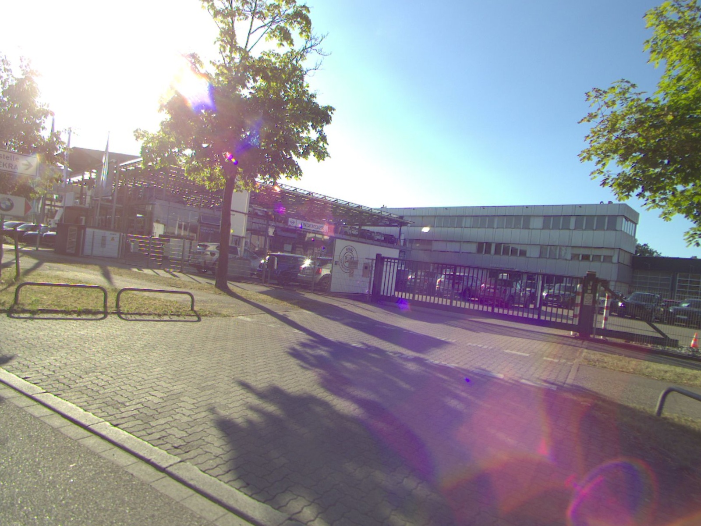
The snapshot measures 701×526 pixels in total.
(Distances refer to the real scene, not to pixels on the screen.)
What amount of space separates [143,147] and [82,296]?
13.3 ft

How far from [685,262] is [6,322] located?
62701 mm

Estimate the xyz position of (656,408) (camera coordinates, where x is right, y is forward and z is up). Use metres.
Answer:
(4.05, 5.73, -1.85)

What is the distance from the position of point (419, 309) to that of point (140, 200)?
3720 centimetres

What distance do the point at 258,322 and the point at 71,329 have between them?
3456 mm

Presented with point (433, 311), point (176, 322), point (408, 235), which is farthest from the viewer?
point (408, 235)

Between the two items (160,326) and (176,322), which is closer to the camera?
(160,326)

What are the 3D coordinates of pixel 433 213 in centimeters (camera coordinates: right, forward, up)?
(1289, 6795, 735)

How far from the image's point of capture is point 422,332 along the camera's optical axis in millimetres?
10291

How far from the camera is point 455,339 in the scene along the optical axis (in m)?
9.83

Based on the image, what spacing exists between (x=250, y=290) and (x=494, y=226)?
5097 centimetres

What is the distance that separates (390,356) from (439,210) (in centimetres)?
6174

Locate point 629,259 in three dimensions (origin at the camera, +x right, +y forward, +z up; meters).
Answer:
(34.06, 53.33, 0.36)

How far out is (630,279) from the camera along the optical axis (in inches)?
2135

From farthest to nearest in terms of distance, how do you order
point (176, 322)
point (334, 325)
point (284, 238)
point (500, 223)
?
1. point (500, 223)
2. point (284, 238)
3. point (334, 325)
4. point (176, 322)

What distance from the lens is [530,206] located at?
5726cm

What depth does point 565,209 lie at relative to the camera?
54.2 m

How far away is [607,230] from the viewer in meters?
50.8

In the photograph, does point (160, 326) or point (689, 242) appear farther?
point (689, 242)

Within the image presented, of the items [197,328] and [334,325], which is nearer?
[197,328]

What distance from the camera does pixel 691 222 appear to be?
9.32 m

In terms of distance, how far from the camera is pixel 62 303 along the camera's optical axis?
891cm

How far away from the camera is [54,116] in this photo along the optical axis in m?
11.6
